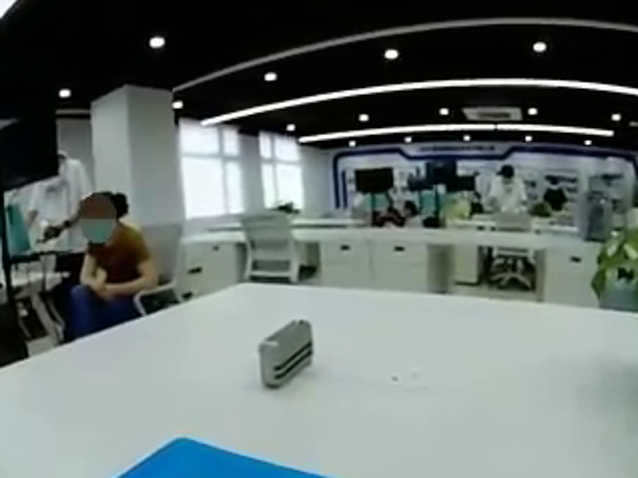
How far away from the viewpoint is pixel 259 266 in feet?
10.63

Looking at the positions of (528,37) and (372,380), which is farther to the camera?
(528,37)

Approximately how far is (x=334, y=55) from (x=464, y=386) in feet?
14.10

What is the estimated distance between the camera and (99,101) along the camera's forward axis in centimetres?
380.4

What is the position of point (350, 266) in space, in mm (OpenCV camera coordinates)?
(213, 182, 2896)

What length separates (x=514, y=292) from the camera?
439.0 centimetres

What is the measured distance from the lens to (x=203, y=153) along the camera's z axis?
5667 mm

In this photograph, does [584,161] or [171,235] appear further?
[584,161]

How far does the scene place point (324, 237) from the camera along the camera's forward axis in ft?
9.85

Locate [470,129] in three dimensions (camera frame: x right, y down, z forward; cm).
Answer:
(218.8, -162.4, 573.2)

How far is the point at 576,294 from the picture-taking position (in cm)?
226.9

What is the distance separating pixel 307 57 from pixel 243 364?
13.844 ft

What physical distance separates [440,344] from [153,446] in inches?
20.24

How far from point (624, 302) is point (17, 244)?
3.99 meters

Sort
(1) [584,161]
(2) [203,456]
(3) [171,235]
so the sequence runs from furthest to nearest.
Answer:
(1) [584,161], (3) [171,235], (2) [203,456]

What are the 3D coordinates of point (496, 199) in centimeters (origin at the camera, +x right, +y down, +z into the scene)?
(228.1, -56.9, 513.1)

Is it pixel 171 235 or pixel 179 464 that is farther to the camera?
pixel 171 235

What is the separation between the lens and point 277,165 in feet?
19.49

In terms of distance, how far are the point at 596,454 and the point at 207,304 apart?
3.151ft

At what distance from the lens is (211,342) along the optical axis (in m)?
0.77

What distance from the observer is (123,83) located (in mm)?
3934

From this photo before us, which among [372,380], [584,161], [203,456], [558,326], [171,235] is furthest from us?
[584,161]

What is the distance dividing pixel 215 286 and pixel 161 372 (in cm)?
295.2
